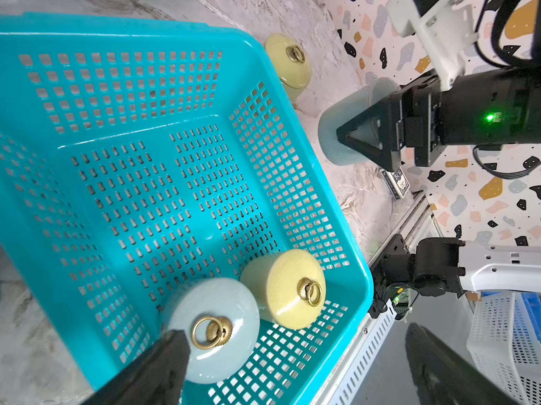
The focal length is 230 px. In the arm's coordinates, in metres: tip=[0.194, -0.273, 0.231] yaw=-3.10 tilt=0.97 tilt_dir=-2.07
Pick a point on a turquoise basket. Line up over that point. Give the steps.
Turquoise basket: pixel (117, 24)
Spot straight below the gripper: (211, 315)
Error right in the image ≈ -0.102 m
Error up in the image ≈ 0.206 m
Image right, in the arm's axes = (cos(yaw), sin(yaw)) = (cos(-3.10), sin(-3.10)) = (-0.999, -0.042)
Image up, in the arm's axes = (-sin(yaw), cos(yaw)) = (0.042, -0.999)
Move = error right × image right + error up × image up = -0.102 × (-0.999, -0.042) + 0.206 × (0.042, -0.999) = (0.111, -0.202) m
New position = tip + move = (0.194, -0.273) + (0.111, -0.202) = (0.305, -0.475) m
Distance to move = √(0.111² + (-0.202)²) = 0.230 m
Lined up before moving (within 0.02 m)? 0.230 ≥ 0.02, so no
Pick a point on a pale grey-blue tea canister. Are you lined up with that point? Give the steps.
Pale grey-blue tea canister: pixel (218, 329)
Spot straight below the gripper: (211, 315)
Error right in the image ≈ 0.007 m
Error up in the image ≈ -0.010 m
Image right, in the arm's axes = (cos(yaw), sin(yaw)) = (cos(-3.10), sin(-3.10)) = (-0.999, -0.042)
Image up, in the arm's axes = (-sin(yaw), cos(yaw)) = (0.042, -0.999)
Move = error right × image right + error up × image up = 0.007 × (-0.999, -0.042) + (-0.010) × (0.042, -0.999) = (-0.007, 0.010) m
New position = tip + move = (0.194, -0.273) + (-0.007, 0.010) = (0.187, -0.263) m
Distance to move = √((-0.007)² + 0.010²) = 0.012 m
Lined up (within 0.02 m)? 0.012 < 0.02, so yes
